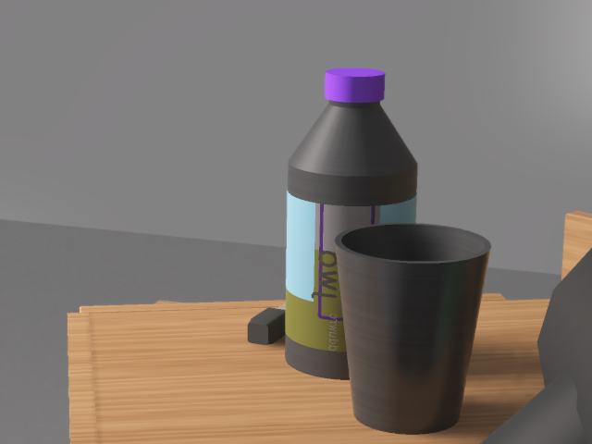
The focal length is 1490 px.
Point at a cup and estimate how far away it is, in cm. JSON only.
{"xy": [410, 321], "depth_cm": 66.7}
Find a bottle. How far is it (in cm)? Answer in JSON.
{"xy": [334, 200], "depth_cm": 73.5}
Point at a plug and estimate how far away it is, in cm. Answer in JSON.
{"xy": [267, 326], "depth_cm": 80.1}
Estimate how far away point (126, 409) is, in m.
0.713
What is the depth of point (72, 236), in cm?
588.7
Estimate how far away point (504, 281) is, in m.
5.374
